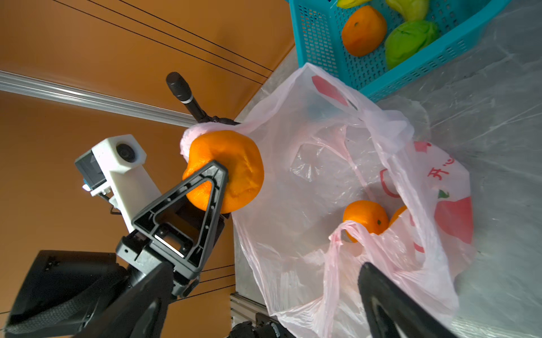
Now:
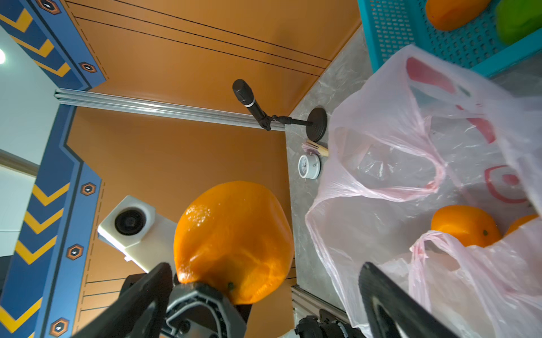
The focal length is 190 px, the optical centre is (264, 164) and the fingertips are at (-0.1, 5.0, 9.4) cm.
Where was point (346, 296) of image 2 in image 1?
[268, 288]
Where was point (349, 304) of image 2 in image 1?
[270, 295]
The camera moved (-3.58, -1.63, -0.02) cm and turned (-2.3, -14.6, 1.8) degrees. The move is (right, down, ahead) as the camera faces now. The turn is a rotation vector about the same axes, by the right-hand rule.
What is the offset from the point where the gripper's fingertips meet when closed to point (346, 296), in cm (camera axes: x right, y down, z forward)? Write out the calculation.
Match in image 1: (268, 288)
Lens distortion: small
Without the rotation = (268, 288) rotated by (2.3, 14.6, -1.8) degrees = (321, 281)
Disparity in x = 321 - 346 = -25 px
Pixels from centre = 321 - 264 = 57 px
Depth = (focal length * move right - pixels from centre * move ahead) / disparity = (190 * (-3.58) - 57 * (-0.02)) / (-25) = (-680.2 - (-1.14)) / (-25) = -679.06 / (-25) = 27.2 cm
Right of the camera: about 11.8 cm
Down from the camera: about 17.8 cm
Offset = (right, down, depth) - fingertips = (11.8, 17.8, 27.2) - (-0.1, 5.0, 9.4) = (11.9, 12.8, 17.8) cm
Between the fingers? no
